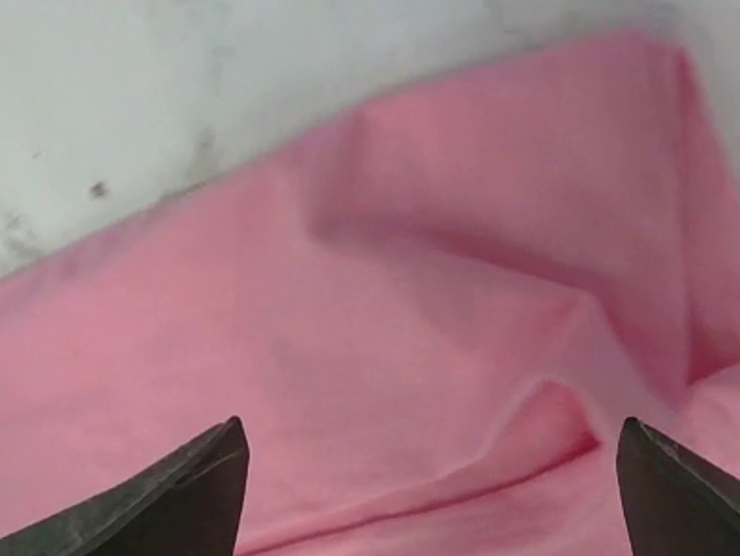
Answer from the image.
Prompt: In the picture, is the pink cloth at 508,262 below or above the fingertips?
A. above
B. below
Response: A.

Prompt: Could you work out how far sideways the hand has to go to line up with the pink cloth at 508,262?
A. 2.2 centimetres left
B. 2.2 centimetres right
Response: B.

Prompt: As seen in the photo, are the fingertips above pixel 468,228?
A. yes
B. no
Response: B.

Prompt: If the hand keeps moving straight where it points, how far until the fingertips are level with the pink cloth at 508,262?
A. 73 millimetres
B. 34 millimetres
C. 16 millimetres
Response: A.

